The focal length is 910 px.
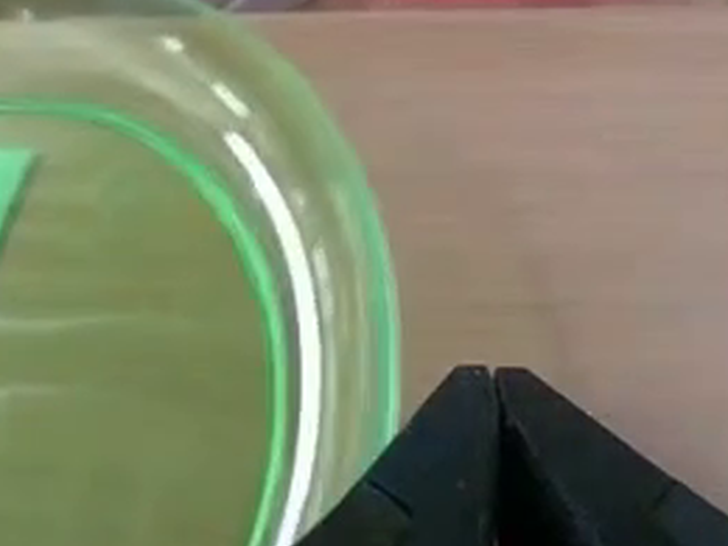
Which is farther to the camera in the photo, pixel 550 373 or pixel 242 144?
pixel 242 144

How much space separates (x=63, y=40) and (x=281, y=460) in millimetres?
94

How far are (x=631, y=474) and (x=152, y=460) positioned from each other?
77 millimetres

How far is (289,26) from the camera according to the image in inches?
6.40

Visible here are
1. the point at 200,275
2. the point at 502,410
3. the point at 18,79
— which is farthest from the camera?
the point at 18,79

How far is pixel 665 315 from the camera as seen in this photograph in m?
0.122

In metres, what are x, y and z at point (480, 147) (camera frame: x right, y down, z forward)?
(0.019, -0.020, 0.142)

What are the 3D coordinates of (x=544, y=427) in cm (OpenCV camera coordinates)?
(1.7, 1.4, 8.5)

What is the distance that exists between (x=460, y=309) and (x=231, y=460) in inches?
1.52

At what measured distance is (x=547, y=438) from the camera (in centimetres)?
8.2

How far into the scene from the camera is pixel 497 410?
0.091m

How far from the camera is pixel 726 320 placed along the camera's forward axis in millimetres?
120

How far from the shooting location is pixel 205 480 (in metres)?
0.128

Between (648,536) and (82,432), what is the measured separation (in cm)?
9.4

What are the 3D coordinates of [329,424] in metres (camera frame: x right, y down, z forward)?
(-0.005, 0.021, 0.125)

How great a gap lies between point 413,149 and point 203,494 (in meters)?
0.061

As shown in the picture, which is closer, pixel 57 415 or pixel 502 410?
pixel 502 410

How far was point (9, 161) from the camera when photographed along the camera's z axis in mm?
161

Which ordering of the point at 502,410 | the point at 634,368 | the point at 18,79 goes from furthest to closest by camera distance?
1. the point at 18,79
2. the point at 634,368
3. the point at 502,410

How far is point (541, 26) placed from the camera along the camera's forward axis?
15.1 centimetres

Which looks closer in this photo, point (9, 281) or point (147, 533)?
point (147, 533)

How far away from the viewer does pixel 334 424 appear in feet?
0.408

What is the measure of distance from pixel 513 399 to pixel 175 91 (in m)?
0.093
